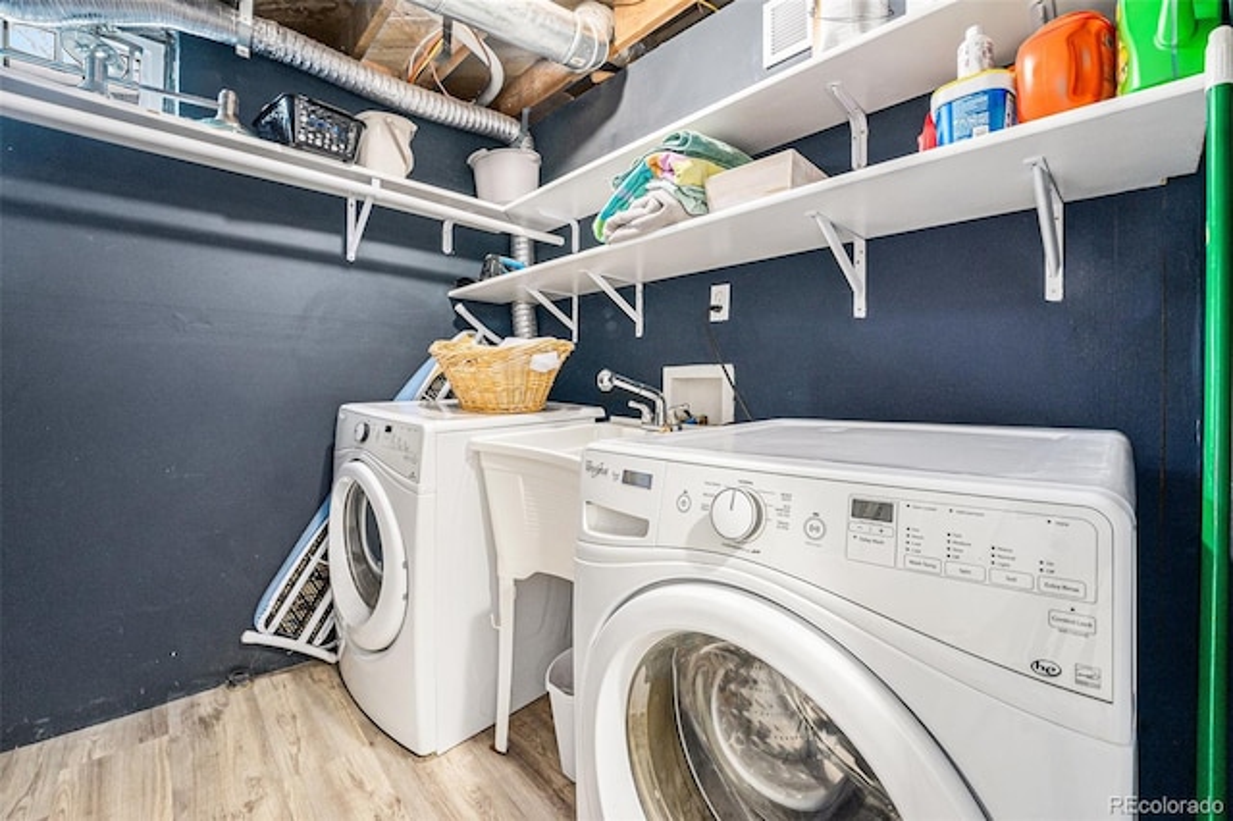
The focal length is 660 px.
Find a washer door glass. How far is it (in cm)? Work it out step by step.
Pixel: (367, 559)
Edges: (357, 461), (376, 650)
Span in the image = sqrt((376 - 357)^2 + (650 - 461)^2) = 190 px
True span ≈ 51.4 cm
Depth = focal length * true span / span in the image = 660 * 51.4 / 190 = 178.5 cm
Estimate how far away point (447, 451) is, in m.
1.517
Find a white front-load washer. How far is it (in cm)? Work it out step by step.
Pixel: (430, 573)
Edges: (407, 403), (449, 746)
Span in the image = sqrt((449 - 407)^2 + (746 - 403)^2) = 346 px
True span ≈ 83.0 cm
Depth = focal length * true span / span in the image = 660 * 83.0 / 346 = 158.3 cm
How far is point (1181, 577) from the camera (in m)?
1.088
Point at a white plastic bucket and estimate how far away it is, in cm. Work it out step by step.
Pixel: (563, 708)
Edges: (561, 654), (567, 777)
Span in the image = sqrt((567 - 561)^2 + (777 - 654)^2) = 123 px
True span ≈ 27.3 cm
Depth = focal length * true span / span in the image = 660 * 27.3 / 123 = 146.5 cm
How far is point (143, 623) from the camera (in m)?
1.731
